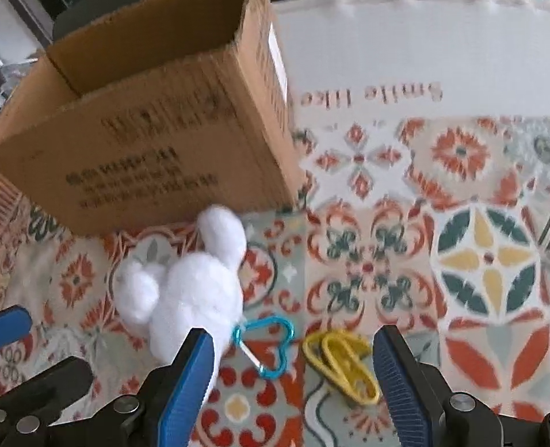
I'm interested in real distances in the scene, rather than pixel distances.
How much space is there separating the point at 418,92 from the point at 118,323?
1.171 feet

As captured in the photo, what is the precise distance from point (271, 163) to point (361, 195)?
0.086 meters

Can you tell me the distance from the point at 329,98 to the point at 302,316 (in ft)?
0.717

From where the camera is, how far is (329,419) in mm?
204

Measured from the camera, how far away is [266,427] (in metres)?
0.211

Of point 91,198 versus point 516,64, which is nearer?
point 91,198

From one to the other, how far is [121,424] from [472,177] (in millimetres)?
289

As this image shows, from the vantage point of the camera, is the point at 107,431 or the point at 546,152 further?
the point at 546,152

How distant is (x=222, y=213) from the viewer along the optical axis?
0.844 feet

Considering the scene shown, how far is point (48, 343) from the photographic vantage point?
0.954ft

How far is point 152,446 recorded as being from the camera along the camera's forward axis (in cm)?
6.5

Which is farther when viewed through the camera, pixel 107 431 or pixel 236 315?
pixel 236 315

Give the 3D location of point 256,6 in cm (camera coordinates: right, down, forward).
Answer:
(-1.3, -14.0, 19.8)

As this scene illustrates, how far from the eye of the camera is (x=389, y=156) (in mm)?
290

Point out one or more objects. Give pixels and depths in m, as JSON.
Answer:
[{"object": "yellow clip", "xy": [344, 365], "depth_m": 0.206}, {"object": "bunny", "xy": [189, 295], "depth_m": 0.216}, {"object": "teal heart-shaped clip", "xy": [266, 344], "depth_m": 0.240}, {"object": "box", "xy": [159, 134], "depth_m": 0.207}]

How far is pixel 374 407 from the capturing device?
0.201 metres

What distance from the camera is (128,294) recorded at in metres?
0.214

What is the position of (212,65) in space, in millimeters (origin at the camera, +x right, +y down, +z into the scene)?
(-32, -79, 165)
